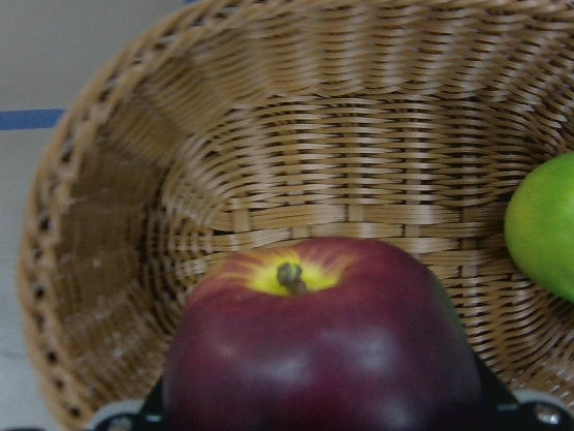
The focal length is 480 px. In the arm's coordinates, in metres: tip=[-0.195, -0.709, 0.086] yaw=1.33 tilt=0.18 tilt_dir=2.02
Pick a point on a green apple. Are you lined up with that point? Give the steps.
Green apple: at (557, 219)
Spot straight below the gripper: (286, 299)
Offset right in the picture ≈ 0.111 m
Offset up in the picture ≈ 0.040 m
Picture right, in the arm's axes = (cos(yaw), sin(yaw)) = (cos(1.33), sin(1.33)) = (0.238, 0.971)
Picture up, in the arm's axes = (-sin(yaw), cos(yaw)) = (-0.971, 0.238)
Move = offset right · picture right + offset up · picture up = 0.111 · (0.238, 0.971) + 0.040 · (-0.971, 0.238) = (-0.012, 0.117) m
Target = tip + move = (-0.195, -0.709) + (-0.012, 0.117) = (-0.207, -0.592) m
Length of the move = √((-0.012)² + 0.117²) = 0.118 m
Lined up (within 0.02 m)? 0.118 ≥ 0.02, so no
